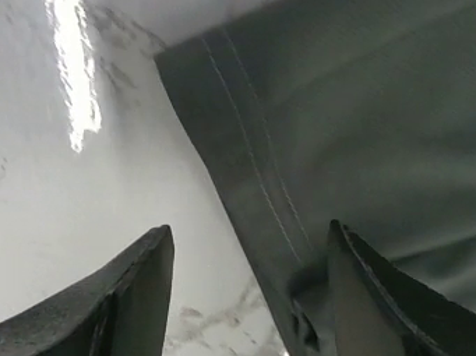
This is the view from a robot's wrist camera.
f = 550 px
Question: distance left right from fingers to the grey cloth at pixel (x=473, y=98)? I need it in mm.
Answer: Probably 71 mm to the right.

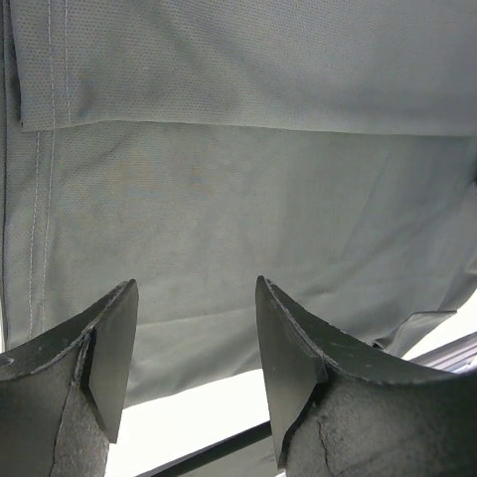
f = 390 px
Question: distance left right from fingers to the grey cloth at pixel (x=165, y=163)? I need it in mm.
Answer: Probably 15 mm to the left.

